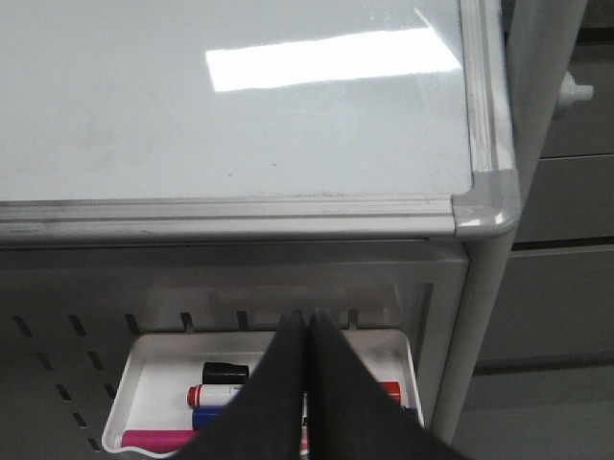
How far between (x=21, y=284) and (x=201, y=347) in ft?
0.416

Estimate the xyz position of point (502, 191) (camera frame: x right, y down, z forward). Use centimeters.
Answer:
(9.1, -1.4, 22.5)

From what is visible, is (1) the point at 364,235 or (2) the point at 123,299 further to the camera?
(2) the point at 123,299

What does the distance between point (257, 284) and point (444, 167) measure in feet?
0.495

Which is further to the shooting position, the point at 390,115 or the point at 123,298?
the point at 123,298

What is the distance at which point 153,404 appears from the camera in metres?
0.326

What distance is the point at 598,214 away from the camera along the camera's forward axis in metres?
0.791

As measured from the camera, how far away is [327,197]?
228 millimetres

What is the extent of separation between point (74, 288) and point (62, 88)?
141 millimetres

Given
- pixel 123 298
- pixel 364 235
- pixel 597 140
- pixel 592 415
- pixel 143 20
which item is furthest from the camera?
pixel 592 415

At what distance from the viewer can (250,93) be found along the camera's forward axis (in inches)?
9.42

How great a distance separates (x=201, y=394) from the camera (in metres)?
0.324

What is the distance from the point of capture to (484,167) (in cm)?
22.8

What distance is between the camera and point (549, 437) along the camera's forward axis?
104.1 cm

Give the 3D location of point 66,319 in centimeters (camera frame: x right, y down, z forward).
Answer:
(-17.4, 7.1, 33.8)

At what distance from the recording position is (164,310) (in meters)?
0.336

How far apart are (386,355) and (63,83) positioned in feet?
0.880

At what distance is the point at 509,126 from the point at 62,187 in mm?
218

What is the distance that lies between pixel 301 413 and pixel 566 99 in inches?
8.42

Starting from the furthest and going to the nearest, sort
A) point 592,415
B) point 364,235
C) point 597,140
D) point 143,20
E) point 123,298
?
point 592,415, point 597,140, point 123,298, point 143,20, point 364,235

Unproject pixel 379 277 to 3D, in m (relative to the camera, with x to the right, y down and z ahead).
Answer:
(0.045, 0.038, 0.308)

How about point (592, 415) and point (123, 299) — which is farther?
point (592, 415)

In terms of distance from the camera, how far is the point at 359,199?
0.745 ft
